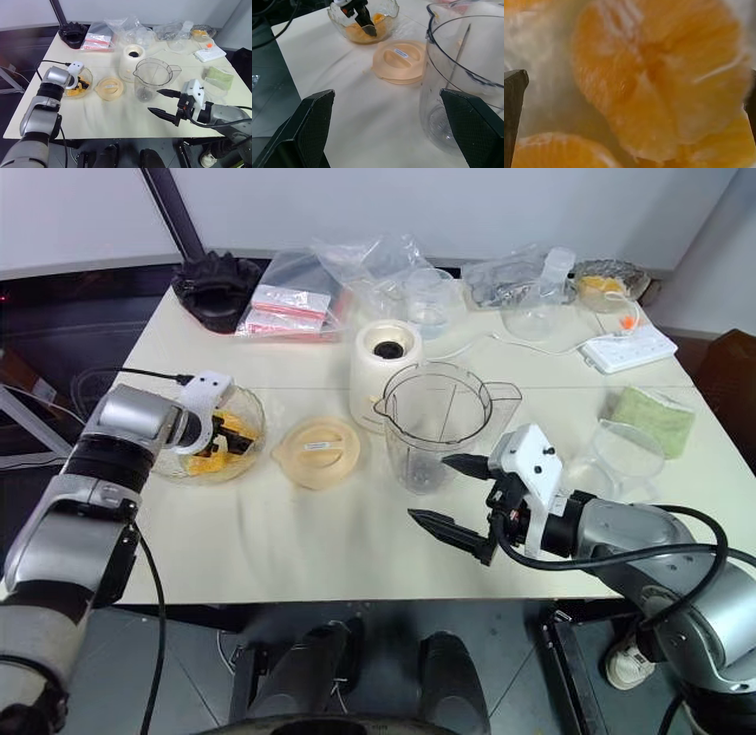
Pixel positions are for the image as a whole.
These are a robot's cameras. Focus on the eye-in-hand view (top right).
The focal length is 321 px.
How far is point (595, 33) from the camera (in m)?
0.10
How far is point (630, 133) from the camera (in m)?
0.10
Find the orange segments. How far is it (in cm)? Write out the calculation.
Position in the image: (660, 59)
Opposite edges: (598, 108), (727, 7)
Apparent size = √((727 - 598)² + (108 - 7)²) = 164 px
True size ≈ 5.0 cm
Depth = focal length × true size / apparent size = 321 × 5.0 / 164 = 9.8 cm
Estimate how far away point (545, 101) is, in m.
0.12
